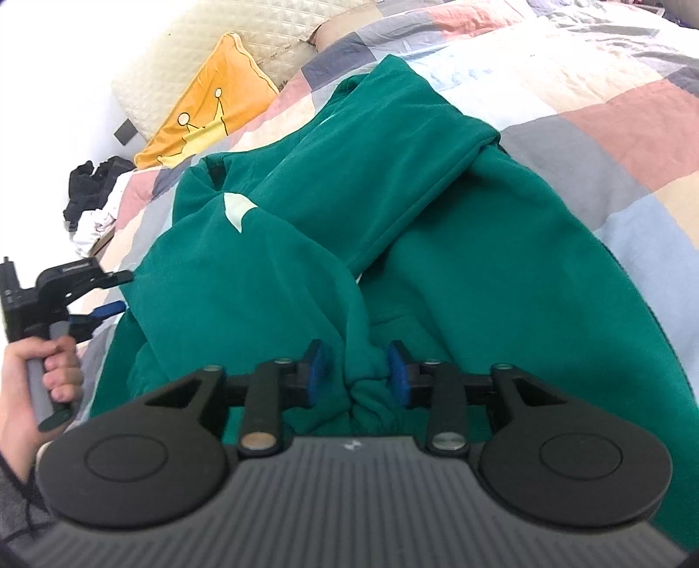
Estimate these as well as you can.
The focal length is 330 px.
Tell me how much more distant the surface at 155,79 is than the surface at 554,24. 45.5 centimetres
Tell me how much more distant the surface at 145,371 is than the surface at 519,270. 9.4 centimetres
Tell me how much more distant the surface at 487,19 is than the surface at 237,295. 30.1 centimetres
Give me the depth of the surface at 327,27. 79.0 centimetres
